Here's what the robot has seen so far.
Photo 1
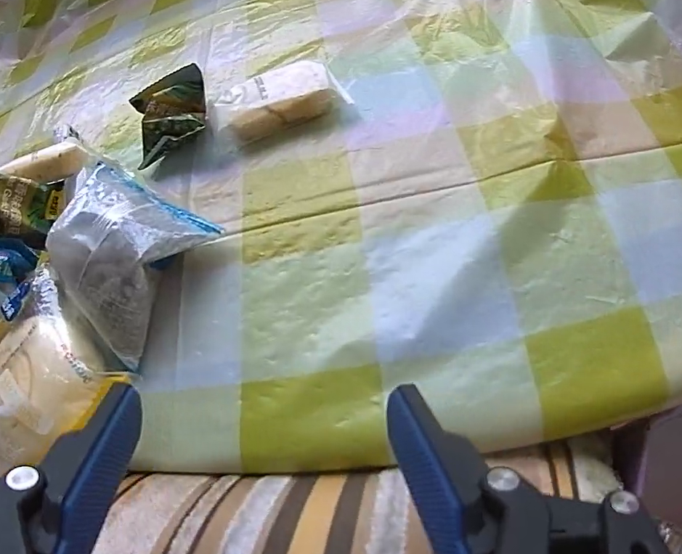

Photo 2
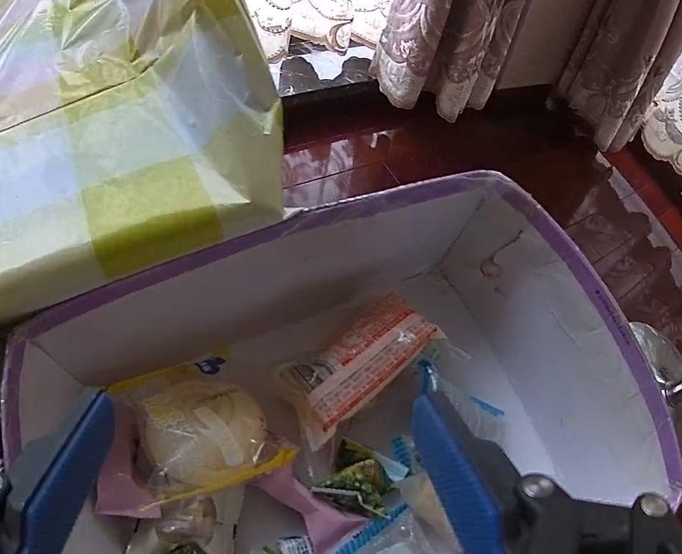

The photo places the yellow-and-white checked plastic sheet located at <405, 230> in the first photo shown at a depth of 19cm.
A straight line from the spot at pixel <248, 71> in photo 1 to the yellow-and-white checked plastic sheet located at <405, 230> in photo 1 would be 17cm long.
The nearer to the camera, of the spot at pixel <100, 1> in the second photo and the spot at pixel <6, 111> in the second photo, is the spot at pixel <6, 111> in the second photo.
